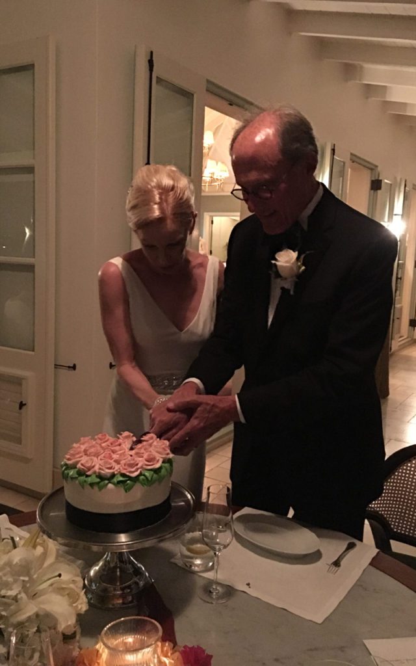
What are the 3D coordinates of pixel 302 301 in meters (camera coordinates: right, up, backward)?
(0.24, 0.08, -1.42)

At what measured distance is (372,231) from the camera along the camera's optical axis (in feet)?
4.61

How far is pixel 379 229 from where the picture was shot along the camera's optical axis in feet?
4.65

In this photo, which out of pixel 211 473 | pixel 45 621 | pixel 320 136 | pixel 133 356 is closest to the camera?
pixel 45 621

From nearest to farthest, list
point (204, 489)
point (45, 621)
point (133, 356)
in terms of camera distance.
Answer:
point (45, 621) < point (133, 356) < point (204, 489)

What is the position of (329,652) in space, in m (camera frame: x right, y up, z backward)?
(0.19, -0.51, -0.92)

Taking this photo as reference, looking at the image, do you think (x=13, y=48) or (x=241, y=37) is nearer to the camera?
(x=13, y=48)

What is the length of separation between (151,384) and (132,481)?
833 mm

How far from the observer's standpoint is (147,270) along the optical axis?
75.5 inches

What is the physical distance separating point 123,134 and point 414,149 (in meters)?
6.47

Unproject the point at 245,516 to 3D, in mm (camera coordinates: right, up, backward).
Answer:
(88, -430, -1349)

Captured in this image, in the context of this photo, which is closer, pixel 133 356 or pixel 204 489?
pixel 133 356

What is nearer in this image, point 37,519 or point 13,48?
point 37,519

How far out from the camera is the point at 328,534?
1.30 metres

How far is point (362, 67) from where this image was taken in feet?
17.4

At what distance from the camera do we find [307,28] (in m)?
4.08

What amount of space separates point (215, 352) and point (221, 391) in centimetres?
31

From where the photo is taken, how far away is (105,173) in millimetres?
2723

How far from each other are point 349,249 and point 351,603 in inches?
30.8

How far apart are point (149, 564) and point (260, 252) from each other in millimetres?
837

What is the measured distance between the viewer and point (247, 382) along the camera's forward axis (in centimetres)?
158

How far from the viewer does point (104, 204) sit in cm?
275

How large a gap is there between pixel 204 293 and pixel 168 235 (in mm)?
301
